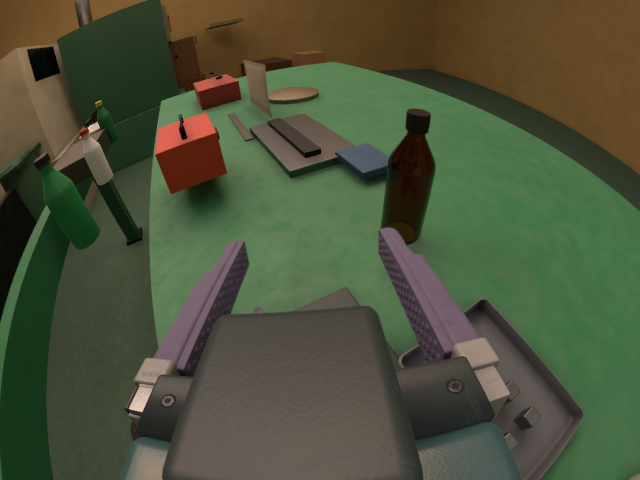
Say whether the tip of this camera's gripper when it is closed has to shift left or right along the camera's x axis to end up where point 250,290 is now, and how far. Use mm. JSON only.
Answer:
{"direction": "left", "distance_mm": 91}

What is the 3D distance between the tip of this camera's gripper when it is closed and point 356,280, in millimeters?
220

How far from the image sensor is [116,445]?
0.770 m

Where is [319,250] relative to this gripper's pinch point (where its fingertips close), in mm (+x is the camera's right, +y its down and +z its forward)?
(4, 12, 250)

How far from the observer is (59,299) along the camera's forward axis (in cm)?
134.7

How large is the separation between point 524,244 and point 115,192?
2.050 meters

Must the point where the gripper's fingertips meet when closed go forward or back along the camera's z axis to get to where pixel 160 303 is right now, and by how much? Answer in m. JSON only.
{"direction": "forward", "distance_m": 0.188}

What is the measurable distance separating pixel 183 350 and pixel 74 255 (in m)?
2.535

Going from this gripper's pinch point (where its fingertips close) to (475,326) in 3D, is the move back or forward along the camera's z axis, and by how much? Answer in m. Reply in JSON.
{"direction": "forward", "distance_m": 0.136}

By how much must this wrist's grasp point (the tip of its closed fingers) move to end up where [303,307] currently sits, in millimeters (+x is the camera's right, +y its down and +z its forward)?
(-15, 76, 153)

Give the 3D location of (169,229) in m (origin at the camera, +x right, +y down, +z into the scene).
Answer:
(-0.286, -0.020, 0.475)

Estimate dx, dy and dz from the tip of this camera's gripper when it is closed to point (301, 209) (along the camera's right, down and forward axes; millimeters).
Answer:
(-28, -58, 323)

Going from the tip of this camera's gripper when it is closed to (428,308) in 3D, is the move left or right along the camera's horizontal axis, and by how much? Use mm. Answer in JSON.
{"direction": "right", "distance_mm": 44}

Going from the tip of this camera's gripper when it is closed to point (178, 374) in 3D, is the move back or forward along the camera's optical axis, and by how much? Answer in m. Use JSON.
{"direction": "back", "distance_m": 0.094}

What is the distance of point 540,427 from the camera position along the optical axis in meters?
0.195

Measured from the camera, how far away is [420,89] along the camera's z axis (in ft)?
3.637

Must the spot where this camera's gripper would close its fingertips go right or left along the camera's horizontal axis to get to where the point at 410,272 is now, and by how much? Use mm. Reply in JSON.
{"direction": "right", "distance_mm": 44}

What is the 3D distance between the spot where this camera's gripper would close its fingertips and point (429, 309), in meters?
0.090

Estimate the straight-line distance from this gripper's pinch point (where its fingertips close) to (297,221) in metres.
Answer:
0.304

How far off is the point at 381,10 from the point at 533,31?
3212 millimetres
